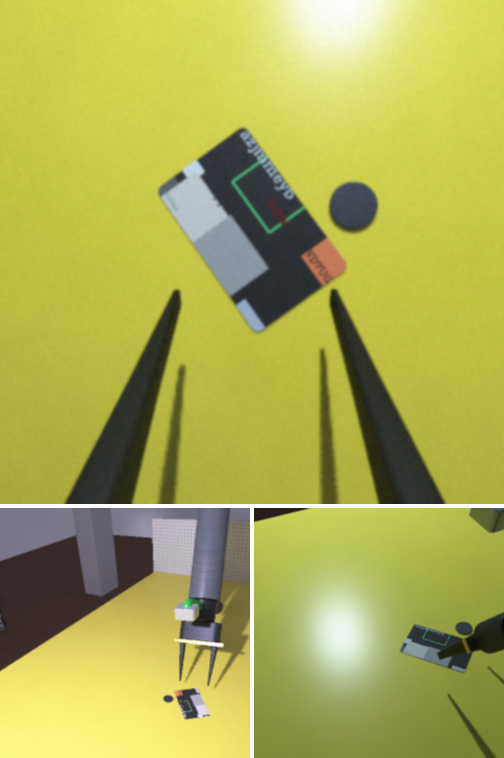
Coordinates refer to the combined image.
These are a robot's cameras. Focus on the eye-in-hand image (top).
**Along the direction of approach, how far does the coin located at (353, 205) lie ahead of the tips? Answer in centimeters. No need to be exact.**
4 centimeters

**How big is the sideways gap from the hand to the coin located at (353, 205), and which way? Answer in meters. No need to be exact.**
0.05 meters right

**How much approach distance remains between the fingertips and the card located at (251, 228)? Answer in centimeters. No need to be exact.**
4 centimeters

